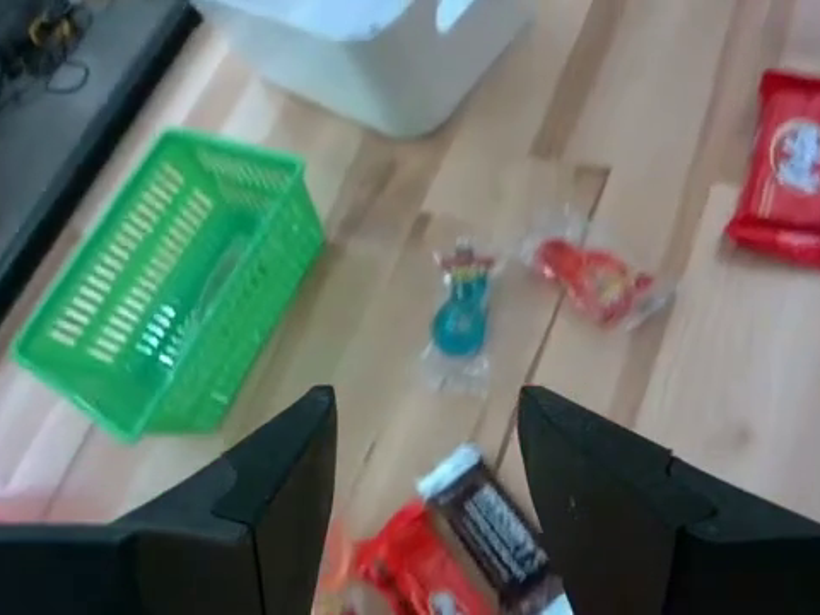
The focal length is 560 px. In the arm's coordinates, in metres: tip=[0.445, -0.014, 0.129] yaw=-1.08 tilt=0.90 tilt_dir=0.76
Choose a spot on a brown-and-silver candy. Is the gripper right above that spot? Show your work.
Brown-and-silver candy: at (491, 530)
Going straight down, the gripper lands at: (511, 510)
Offset right in the image ≈ -0.009 m
Offset up in the image ≈ -0.008 m
Image right, in the arm's axes = (cos(yaw), sin(yaw)) = (cos(-1.08), sin(-1.08)) = (0.471, -0.882)
Image up, in the arm's axes = (-sin(yaw), cos(yaw)) = (0.882, 0.471)
Move = offset right × image right + offset up × image up = -0.009 × (0.471, -0.882) + (-0.008) × (0.882, 0.471) = (-0.011, 0.004) m
Target = tip + move = (0.445, -0.014) + (-0.011, 0.004) = (0.434, -0.010) m
Distance to move = √((-0.011)² + 0.004²) = 0.012 m
Lined up (within 0.02 m)? 0.012 < 0.02, so yes
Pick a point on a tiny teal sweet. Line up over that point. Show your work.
Tiny teal sweet: at (460, 325)
Going straight down, the gripper lands at: (511, 510)
Offset right in the image ≈ -0.014 m
Offset up in the image ≈ 0.082 m
Image right, in the arm's axes = (cos(yaw), sin(yaw)) = (cos(-1.08), sin(-1.08)) = (0.471, -0.882)
Image up, in the arm's axes = (-sin(yaw), cos(yaw)) = (0.882, 0.471)
Move = offset right × image right + offset up × image up = -0.014 × (0.471, -0.882) + 0.082 × (0.882, 0.471) = (0.066, 0.051) m
Target = tip + move = (0.445, -0.014) + (0.066, 0.051) = (0.511, 0.037) m
Distance to move = √(0.066² + 0.051²) = 0.083 m
Lined up already (within 0.02 m)? 0.083 ≥ 0.02, so no
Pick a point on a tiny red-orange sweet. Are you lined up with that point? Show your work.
Tiny red-orange sweet: at (591, 281)
Going straight down, the gripper lands at: (511, 510)
Offset right in the image ≈ 0.046 m
Offset up in the image ≈ 0.092 m
Image right, in the arm's axes = (cos(yaw), sin(yaw)) = (cos(-1.08), sin(-1.08)) = (0.471, -0.882)
Image up, in the arm's axes = (-sin(yaw), cos(yaw)) = (0.882, 0.471)
Move = offset right × image right + offset up × image up = 0.046 × (0.471, -0.882) + 0.092 × (0.882, 0.471) = (0.103, 0.003) m
Target = tip + move = (0.445, -0.014) + (0.103, 0.003) = (0.548, -0.011) m
Distance to move = √(0.103² + 0.003²) = 0.103 m
Lined up (within 0.02 m)? 0.103 ≥ 0.02, so no
